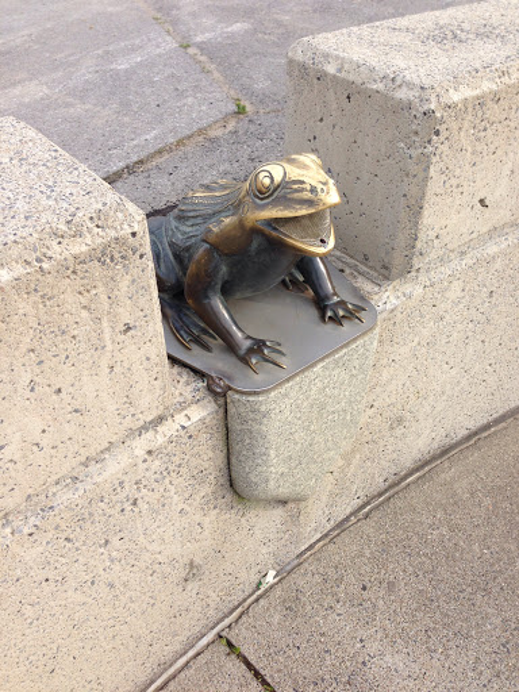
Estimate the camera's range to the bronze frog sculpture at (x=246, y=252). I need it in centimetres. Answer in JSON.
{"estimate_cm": 137}
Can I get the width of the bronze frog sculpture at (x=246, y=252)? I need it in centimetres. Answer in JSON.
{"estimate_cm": 27}
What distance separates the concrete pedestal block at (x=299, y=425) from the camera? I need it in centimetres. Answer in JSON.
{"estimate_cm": 148}
